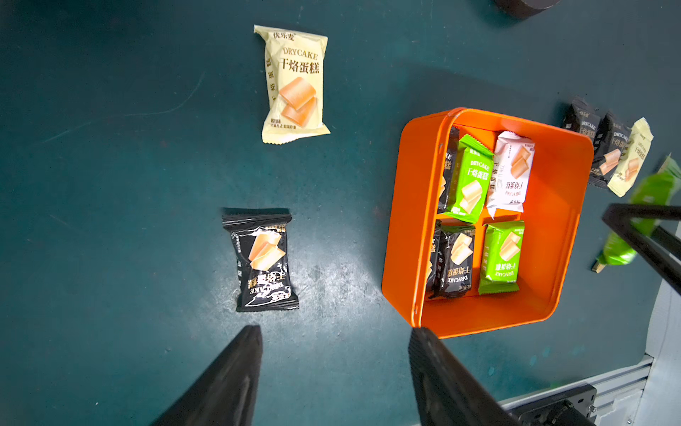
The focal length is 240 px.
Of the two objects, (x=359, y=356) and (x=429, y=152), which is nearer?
(x=429, y=152)

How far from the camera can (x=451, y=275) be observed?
9.88 inches

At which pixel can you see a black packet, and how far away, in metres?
[263,261], 0.190 metres

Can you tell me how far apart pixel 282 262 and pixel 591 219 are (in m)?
0.434

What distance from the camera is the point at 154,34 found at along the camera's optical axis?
158 millimetres

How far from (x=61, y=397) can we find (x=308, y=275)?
0.651ft

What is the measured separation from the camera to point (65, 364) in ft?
0.571

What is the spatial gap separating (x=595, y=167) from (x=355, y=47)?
34.2 centimetres

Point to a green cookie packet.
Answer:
(648, 196)

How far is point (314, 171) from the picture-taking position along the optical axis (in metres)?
0.207

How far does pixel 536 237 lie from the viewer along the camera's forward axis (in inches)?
10.81

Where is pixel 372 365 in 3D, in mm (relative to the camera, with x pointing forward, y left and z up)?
(264, -39, -164)

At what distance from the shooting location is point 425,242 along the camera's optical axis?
0.623ft

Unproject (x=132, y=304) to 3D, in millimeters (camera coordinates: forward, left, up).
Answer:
(181, 156, -69)

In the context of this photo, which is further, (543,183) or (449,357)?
(543,183)

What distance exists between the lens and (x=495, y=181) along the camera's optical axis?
0.258m

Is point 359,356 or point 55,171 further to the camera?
point 359,356

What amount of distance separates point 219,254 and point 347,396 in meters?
0.201

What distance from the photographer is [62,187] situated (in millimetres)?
157
